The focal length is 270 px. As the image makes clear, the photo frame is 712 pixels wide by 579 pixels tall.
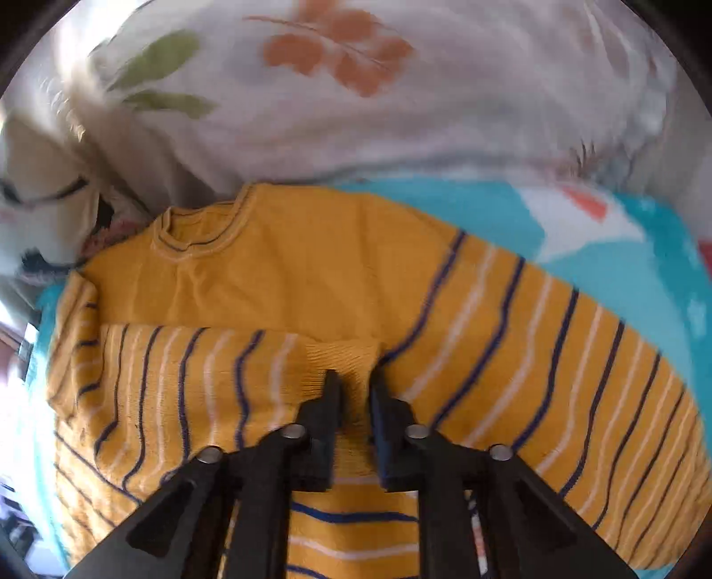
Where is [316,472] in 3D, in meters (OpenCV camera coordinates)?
(-0.010, 0.047, 0.067)

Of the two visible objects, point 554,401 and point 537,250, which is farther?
point 537,250

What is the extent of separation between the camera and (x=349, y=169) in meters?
0.202

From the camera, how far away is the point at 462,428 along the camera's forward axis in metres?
0.104

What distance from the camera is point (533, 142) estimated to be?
158 millimetres

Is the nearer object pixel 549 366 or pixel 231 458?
pixel 231 458

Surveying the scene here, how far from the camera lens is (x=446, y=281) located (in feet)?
0.441

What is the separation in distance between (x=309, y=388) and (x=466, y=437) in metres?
0.075

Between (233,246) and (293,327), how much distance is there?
3.44 inches

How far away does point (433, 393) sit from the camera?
0.371ft

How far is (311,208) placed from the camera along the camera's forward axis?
0.574ft

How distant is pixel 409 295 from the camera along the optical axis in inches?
5.36

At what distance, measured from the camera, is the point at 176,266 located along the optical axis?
190 mm

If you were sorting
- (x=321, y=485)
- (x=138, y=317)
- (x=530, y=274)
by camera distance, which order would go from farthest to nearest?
(x=138, y=317), (x=530, y=274), (x=321, y=485)

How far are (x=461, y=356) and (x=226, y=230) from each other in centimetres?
18.4

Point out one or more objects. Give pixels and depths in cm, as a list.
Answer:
- floral pillow (356,89): 13.6 cm
- neckline (200,232): 20.3 cm

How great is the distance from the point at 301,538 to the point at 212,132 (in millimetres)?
266

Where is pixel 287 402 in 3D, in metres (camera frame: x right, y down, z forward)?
(-0.031, 0.046, 0.121)
